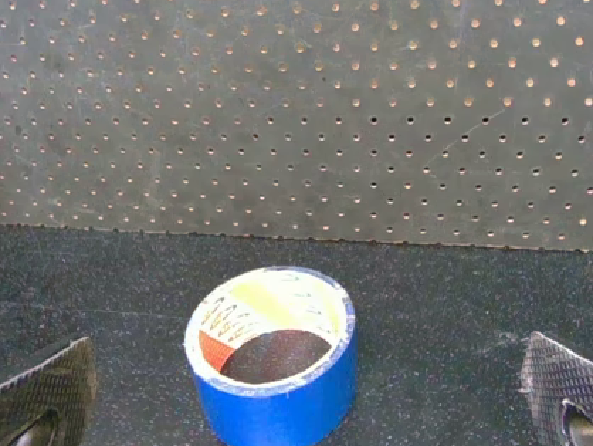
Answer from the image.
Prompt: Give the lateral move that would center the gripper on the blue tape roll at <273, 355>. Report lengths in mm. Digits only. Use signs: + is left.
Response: 26

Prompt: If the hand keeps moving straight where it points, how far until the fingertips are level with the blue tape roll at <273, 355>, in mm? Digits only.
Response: 135

